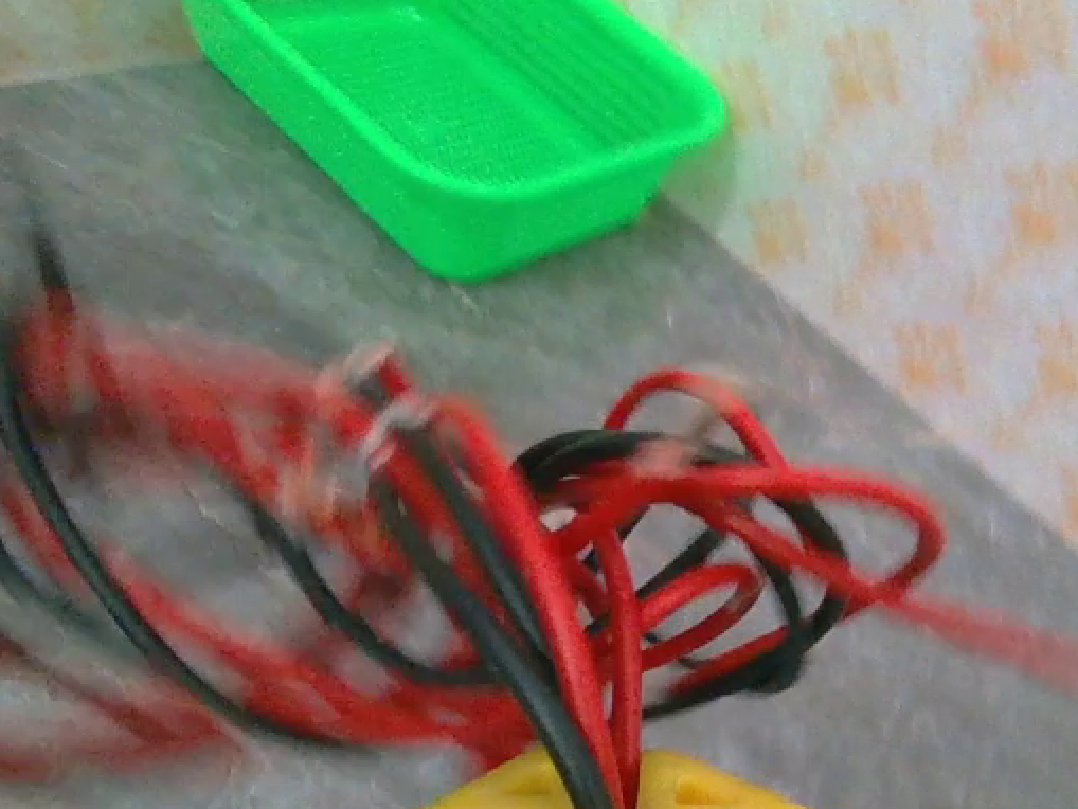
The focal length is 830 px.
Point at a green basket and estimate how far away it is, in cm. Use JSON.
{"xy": [502, 119], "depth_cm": 64.4}
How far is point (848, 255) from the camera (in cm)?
57.0
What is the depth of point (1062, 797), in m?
0.427
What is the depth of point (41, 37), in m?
0.583
